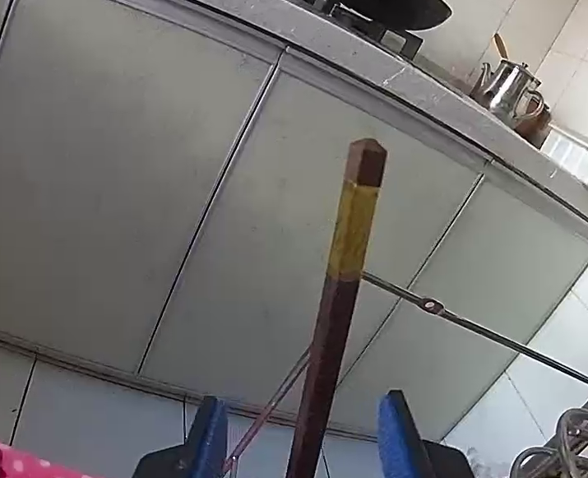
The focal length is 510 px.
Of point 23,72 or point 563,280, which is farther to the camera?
point 563,280

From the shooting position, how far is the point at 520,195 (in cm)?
84.8

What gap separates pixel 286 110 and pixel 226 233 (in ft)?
0.716

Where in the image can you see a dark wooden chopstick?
(330, 328)

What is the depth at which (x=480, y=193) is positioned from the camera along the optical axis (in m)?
0.834

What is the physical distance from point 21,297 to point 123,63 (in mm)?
447

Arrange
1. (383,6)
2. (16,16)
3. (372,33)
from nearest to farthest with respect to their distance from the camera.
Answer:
1. (16,16)
2. (383,6)
3. (372,33)

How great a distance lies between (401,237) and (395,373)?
33.7 cm

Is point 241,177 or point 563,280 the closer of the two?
point 241,177

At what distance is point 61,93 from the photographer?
64.5cm

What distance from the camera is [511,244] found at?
2.956ft

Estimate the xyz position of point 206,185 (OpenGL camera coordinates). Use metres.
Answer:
(-0.132, 0.081, -0.756)

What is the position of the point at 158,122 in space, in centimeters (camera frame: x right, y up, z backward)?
(-19.3, 16.7, -69.5)

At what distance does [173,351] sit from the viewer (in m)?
0.914

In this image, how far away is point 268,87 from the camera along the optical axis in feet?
2.289

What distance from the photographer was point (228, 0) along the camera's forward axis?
2.022 feet

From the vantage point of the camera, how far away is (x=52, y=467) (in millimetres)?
268

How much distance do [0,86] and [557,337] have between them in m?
1.144
